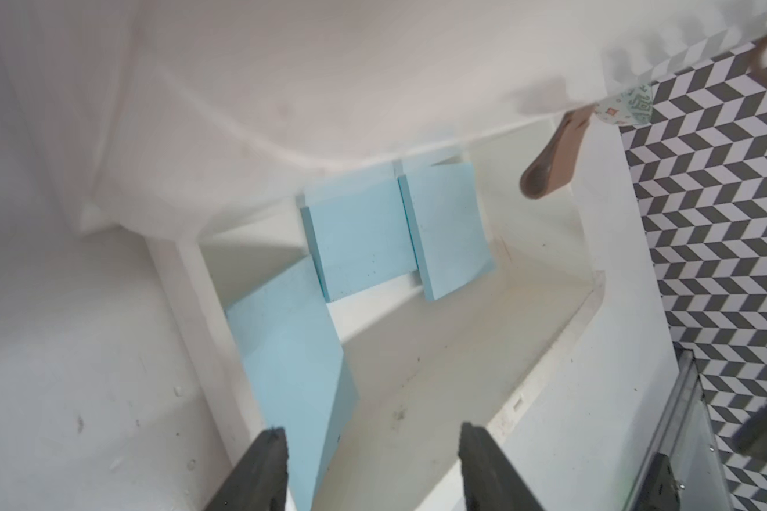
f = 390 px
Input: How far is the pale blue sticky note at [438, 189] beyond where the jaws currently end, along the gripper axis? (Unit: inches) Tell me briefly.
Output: Around 7.2 inches forward.
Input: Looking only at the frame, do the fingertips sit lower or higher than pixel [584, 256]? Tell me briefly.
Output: The fingertips are lower in the frame.
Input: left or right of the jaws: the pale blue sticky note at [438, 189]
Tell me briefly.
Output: Going by the photo, right.
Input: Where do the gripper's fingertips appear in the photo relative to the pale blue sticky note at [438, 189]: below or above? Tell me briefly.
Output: In the photo, the gripper's fingertips are below the pale blue sticky note at [438, 189].
